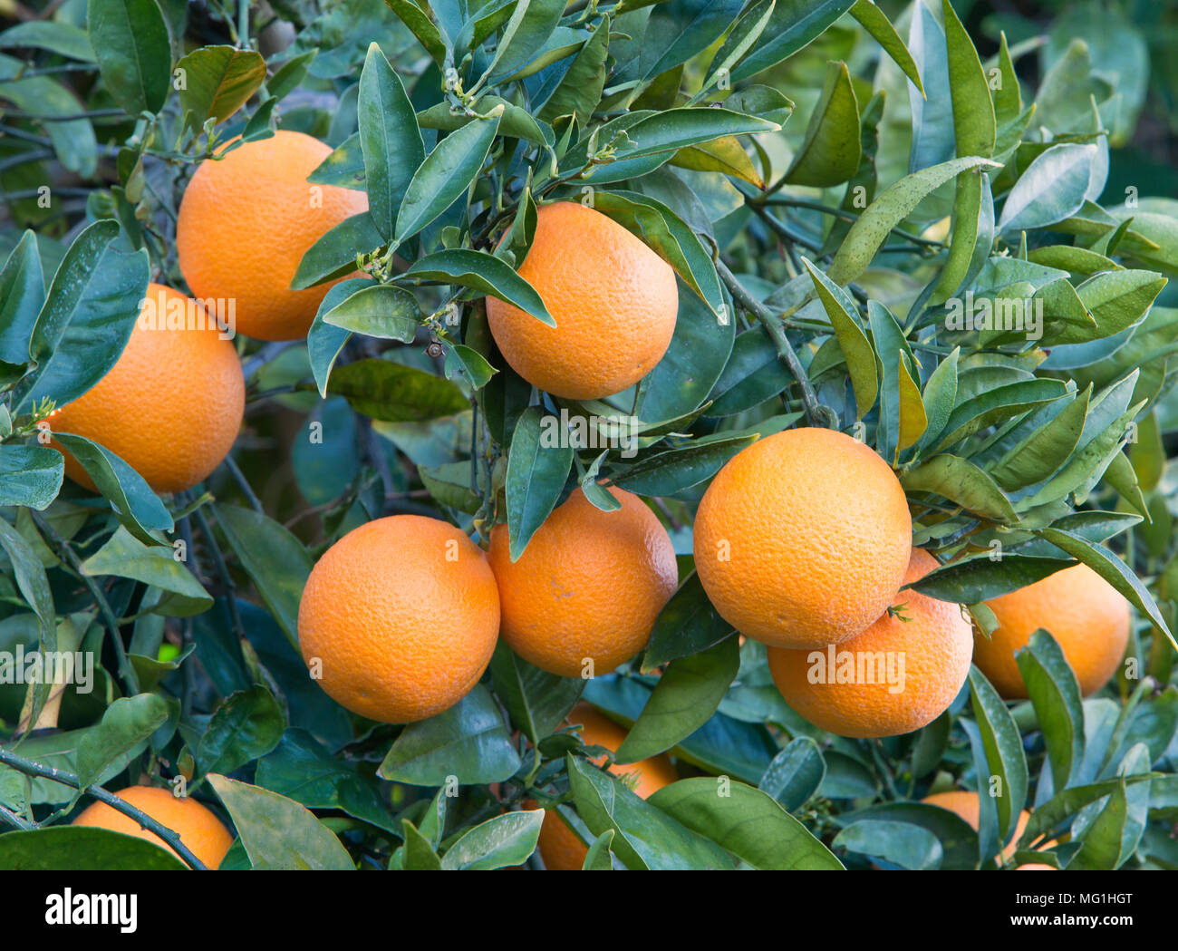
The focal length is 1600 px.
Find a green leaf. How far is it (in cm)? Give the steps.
Pixel: (385, 140)
Edges: (378, 45), (390, 236)
Span in the image = sqrt((390 - 378)**2 + (236 - 45)**2) = 191 px
True span ~ 6.7 cm
Distance from the camera = focal length * true span / span in the image = 1600 * 6.7 / 191 = 56.1 cm
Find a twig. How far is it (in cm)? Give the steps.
Pixel: (847, 218)
Edges: (753, 201), (943, 244)
Span in the image = sqrt((943 - 753)**2 + (244 - 201)**2) = 195 px
True span ~ 8.1 cm
Distance from the camera = focal length * true span / span in the image = 1600 * 8.1 / 195 = 66.5 cm
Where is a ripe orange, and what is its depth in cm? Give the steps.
Pixel: (804, 538)
Edges: (735, 627), (870, 451)
Span in the image = sqrt((870 - 735)**2 + (627 - 451)**2) = 222 px
True span ~ 7.6 cm
Distance from the camera = focal length * true span / span in the image = 1600 * 7.6 / 222 = 54.8 cm
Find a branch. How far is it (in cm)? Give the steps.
Pixel: (782, 346)
Edges: (718, 257), (832, 427)
Span in the image = sqrt((832 - 718)**2 + (427 - 257)**2) = 205 px
True span ~ 7.7 cm
Distance from the camera = focal length * true span / span in the image = 1600 * 7.7 / 205 = 60.1 cm
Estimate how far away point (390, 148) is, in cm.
56.2
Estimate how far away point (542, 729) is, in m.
0.653
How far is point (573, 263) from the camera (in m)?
0.555
